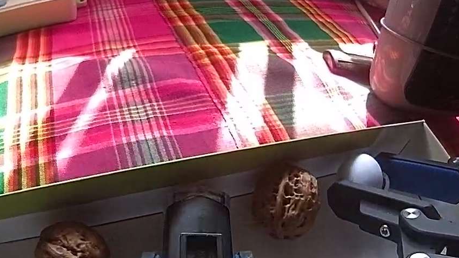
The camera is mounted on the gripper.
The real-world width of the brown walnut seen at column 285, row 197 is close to 0.028 m.
